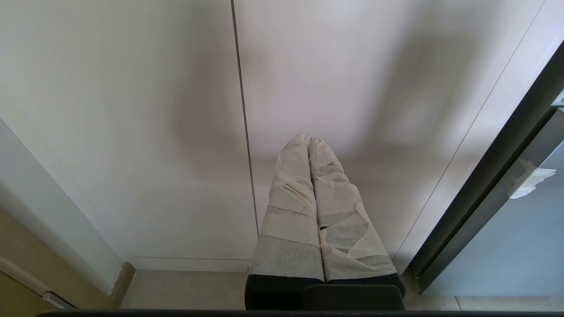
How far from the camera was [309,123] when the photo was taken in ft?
1.82

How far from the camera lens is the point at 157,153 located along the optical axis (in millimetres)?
604

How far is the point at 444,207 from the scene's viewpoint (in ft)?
2.56

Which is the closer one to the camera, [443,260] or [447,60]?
[447,60]

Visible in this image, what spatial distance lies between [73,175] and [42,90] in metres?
0.23

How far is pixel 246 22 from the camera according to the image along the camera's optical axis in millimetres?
416

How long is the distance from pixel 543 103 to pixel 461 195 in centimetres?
30.2

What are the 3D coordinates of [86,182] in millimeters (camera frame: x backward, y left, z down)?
(-672, 464, 48)

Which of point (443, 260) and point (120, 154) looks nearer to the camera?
point (120, 154)

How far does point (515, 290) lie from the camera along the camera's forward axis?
3.309ft

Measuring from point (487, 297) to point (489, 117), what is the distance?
83.6 centimetres

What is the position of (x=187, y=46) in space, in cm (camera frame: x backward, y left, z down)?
(-44.1, 14.8, -18.0)

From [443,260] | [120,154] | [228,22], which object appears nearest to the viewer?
[228,22]

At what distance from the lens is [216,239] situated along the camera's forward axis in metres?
0.87

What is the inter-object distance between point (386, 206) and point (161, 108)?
60.1 cm

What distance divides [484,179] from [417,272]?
1.655ft

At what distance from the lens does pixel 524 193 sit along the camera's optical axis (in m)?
0.60

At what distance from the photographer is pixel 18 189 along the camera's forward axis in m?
0.56

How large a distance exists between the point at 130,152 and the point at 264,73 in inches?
13.51

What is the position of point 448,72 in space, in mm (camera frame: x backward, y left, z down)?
(-482, -280, -152)

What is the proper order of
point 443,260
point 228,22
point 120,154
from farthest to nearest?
point 443,260 > point 120,154 > point 228,22

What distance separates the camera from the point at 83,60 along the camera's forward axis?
17.90 inches

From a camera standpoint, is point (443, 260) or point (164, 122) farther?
point (443, 260)
